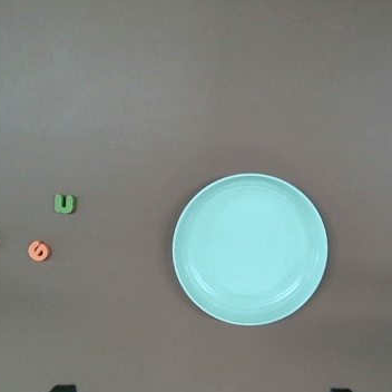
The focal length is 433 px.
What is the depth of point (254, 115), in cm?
54.4
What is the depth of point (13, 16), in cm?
52.4
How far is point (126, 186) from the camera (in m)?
0.562
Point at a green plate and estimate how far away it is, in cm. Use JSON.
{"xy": [252, 251], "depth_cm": 57.1}
